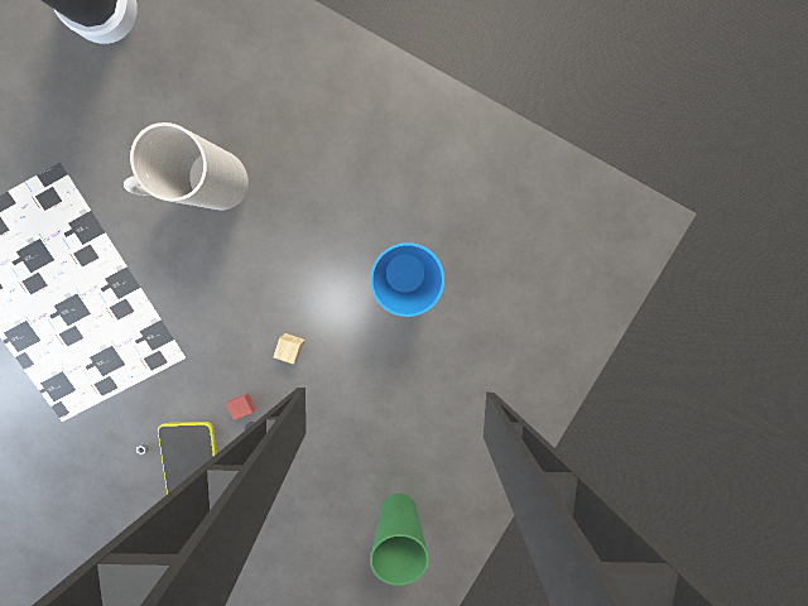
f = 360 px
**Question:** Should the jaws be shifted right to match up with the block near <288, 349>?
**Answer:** no

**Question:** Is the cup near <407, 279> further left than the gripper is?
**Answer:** no

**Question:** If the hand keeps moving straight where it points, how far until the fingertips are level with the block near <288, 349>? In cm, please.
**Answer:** 34.8 cm more.

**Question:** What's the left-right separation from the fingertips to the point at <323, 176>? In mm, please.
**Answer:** Approximately 99 mm to the left.

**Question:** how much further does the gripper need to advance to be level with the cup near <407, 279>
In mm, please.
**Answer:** Around 376 mm to go.

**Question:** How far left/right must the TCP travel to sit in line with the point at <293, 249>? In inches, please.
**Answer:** I'd say 5.7 in to the left.

